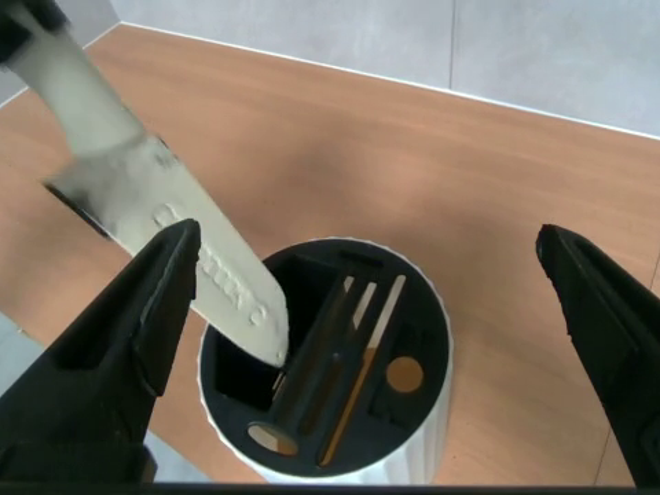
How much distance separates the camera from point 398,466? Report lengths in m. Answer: 0.225 m
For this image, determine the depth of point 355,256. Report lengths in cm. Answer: 28.3 cm
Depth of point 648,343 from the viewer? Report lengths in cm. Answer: 7.8 cm
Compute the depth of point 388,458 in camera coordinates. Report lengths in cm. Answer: 21.6 cm
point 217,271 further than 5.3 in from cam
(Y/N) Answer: Y
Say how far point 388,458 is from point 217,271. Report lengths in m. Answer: 0.122 m
